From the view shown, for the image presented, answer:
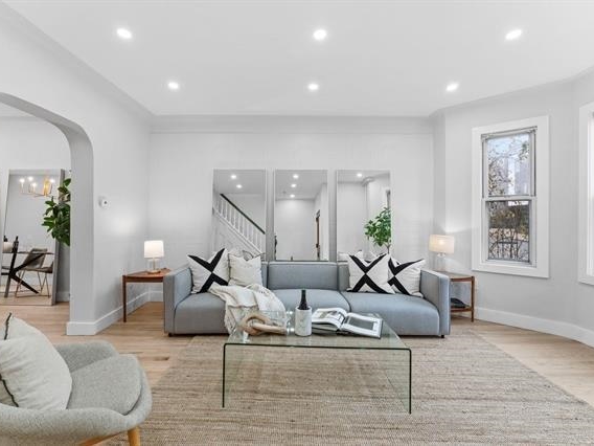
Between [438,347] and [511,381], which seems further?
[438,347]

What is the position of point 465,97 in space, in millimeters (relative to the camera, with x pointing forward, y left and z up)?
(3897, -1982, 1472)

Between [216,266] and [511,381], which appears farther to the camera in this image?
[216,266]

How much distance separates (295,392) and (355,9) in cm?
270

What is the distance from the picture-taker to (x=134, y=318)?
12.8ft

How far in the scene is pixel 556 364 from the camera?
2867 mm

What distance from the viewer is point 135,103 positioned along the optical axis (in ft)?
13.0

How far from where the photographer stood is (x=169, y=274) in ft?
11.1

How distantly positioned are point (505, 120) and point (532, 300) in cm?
210

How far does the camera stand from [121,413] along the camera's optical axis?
1374 mm

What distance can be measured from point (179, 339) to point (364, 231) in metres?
2.71

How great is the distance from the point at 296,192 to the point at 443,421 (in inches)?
125

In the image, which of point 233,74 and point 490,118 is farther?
point 490,118

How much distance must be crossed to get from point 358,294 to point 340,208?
1.33 metres

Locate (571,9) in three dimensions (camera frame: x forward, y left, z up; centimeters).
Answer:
(232, -190, 148)

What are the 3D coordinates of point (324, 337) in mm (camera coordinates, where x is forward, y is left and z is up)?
(2336, -195, -820)

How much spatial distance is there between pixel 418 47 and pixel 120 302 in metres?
4.18

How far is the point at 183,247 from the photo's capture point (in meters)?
4.64

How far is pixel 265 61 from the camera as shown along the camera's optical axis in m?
2.97

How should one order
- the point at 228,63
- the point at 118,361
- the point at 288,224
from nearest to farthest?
1. the point at 118,361
2. the point at 228,63
3. the point at 288,224

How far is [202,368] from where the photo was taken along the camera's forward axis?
8.60ft

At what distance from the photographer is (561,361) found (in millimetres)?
2931

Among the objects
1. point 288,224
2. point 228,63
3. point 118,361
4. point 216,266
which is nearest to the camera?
point 118,361
